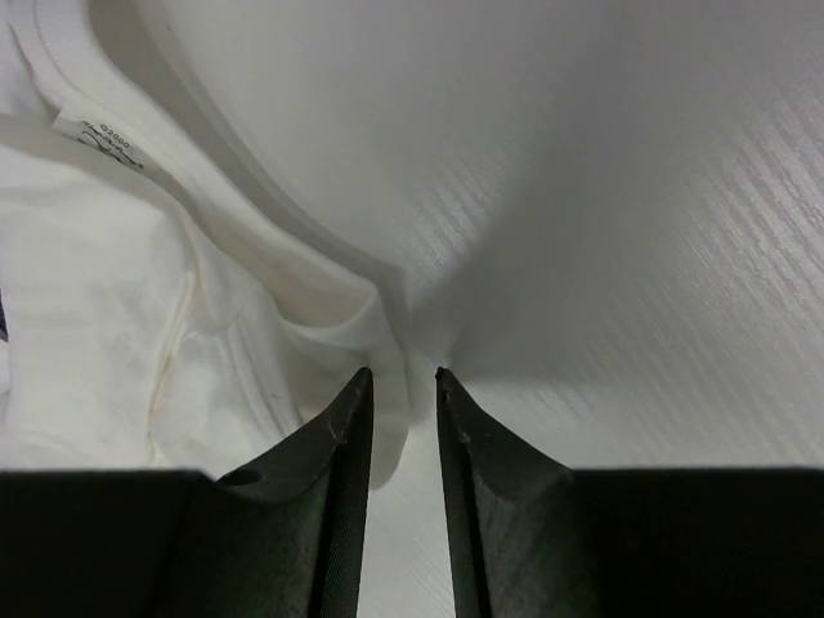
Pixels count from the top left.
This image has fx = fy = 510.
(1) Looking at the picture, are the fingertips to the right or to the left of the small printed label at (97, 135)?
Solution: right
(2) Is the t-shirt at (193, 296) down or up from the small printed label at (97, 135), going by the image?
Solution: down
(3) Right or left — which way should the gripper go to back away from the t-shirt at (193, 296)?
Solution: right
